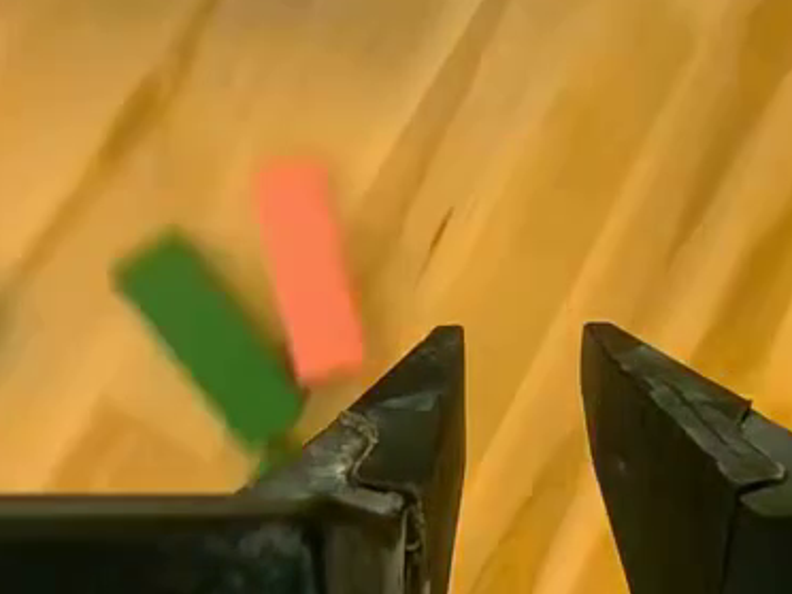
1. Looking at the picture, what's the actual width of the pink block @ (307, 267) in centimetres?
From the image, the width of the pink block @ (307, 267) is estimated at 2.6 centimetres.
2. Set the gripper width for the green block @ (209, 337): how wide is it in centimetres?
To grasp the green block @ (209, 337), the gripper must open about 2.7 centimetres.
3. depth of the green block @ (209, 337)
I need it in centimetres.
Seen from the camera, the green block @ (209, 337) lies at a depth of 22.7 centimetres.
